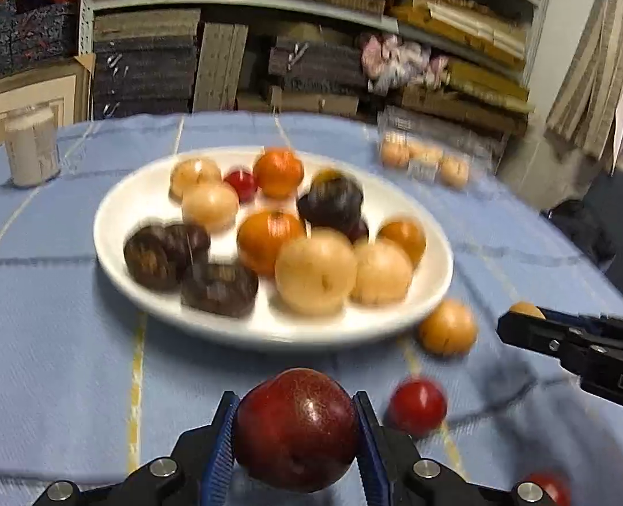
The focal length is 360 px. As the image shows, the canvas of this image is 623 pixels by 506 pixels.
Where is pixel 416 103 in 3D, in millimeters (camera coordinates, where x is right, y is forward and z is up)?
(414, 1275, 603)

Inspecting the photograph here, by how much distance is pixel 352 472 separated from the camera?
0.453 feet

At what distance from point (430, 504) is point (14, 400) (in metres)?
0.192

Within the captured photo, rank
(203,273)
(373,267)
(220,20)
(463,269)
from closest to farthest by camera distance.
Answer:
(203,273), (373,267), (463,269), (220,20)

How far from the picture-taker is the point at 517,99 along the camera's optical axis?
1371 millimetres

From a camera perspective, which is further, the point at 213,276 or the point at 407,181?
the point at 407,181

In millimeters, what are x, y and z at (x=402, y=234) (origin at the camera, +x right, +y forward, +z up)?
(64, 245, 14)

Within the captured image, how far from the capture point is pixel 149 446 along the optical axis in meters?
0.128

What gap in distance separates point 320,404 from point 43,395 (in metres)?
0.147

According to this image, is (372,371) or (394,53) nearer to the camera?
(372,371)

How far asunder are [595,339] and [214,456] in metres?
0.166

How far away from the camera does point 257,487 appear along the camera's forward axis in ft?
0.410

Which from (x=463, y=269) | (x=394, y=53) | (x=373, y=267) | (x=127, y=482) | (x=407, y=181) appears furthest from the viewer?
(x=394, y=53)

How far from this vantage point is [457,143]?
47.7 cm

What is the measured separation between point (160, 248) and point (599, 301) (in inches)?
17.90

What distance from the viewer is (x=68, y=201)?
287mm

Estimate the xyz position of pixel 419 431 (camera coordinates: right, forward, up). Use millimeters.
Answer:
(53, 147, -83)

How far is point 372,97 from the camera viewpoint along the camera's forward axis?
4.434 ft

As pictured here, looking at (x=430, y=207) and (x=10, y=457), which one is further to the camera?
(x=430, y=207)

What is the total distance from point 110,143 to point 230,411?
45.8 centimetres

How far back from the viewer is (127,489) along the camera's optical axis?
0.182ft

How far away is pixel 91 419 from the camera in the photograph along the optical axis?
0.131m

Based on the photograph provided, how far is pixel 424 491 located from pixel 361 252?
166 millimetres
